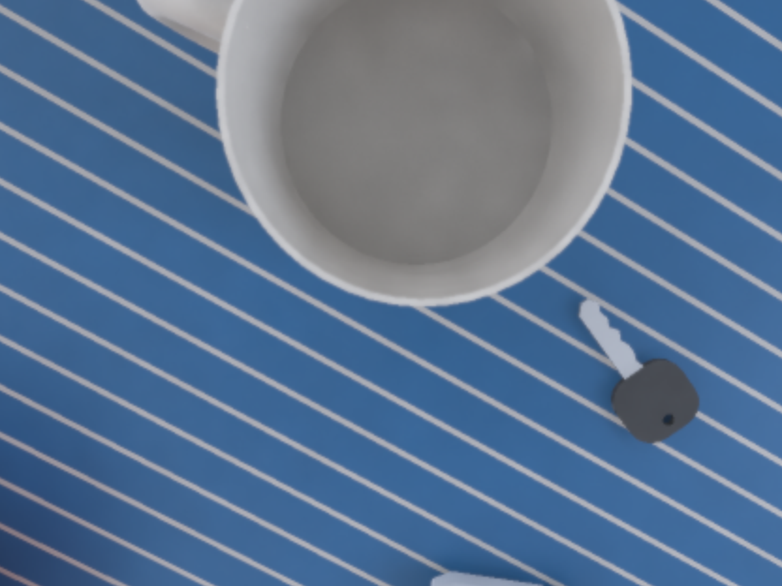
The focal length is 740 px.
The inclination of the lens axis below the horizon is 82 degrees.
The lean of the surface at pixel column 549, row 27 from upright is 1 degree.
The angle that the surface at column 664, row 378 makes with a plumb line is 90 degrees.
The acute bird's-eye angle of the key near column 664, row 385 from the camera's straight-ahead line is 42 degrees.
